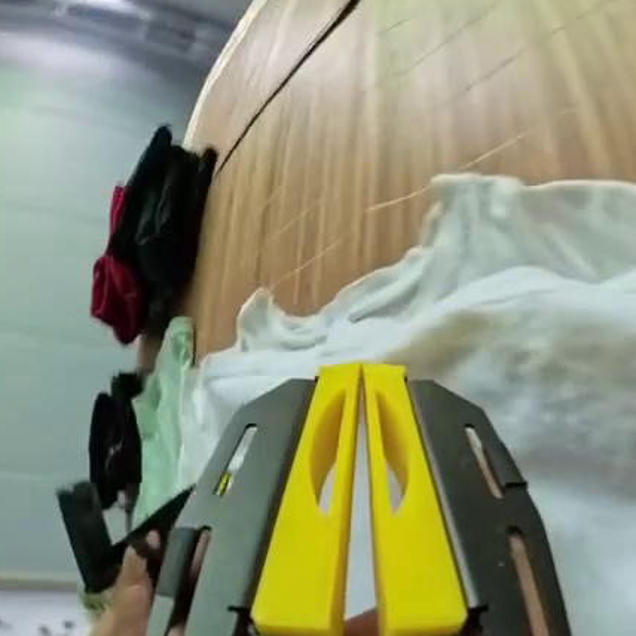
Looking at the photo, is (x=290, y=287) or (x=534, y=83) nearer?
(x=534, y=83)

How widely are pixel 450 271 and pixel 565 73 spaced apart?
15.5 centimetres

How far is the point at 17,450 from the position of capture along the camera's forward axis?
6.175ft

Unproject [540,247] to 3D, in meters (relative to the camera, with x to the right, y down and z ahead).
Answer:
(0.120, -0.042, 0.207)

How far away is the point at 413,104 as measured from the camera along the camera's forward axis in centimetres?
35.6

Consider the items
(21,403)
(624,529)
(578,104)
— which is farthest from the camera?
(21,403)

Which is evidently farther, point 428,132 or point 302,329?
point 302,329

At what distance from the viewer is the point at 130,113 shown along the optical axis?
102.21 inches

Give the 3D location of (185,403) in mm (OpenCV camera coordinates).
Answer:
(-243, 148, 726)

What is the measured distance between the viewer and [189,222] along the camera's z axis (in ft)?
3.40

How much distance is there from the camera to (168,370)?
0.96 metres

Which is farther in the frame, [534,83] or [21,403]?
[21,403]

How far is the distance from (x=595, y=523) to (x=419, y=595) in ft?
0.42

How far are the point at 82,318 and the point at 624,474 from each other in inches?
100.87

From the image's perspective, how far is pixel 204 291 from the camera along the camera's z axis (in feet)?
2.84

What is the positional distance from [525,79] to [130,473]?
3.961 feet

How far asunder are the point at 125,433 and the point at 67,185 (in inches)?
78.25

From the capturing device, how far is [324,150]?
495mm

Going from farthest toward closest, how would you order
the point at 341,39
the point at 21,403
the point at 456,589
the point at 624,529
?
the point at 21,403 → the point at 341,39 → the point at 624,529 → the point at 456,589

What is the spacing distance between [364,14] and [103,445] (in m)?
1.22

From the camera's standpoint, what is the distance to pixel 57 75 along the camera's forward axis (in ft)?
7.78

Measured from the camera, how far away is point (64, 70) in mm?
2398

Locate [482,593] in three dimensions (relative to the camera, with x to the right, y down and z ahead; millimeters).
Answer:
(26, 44, 54)
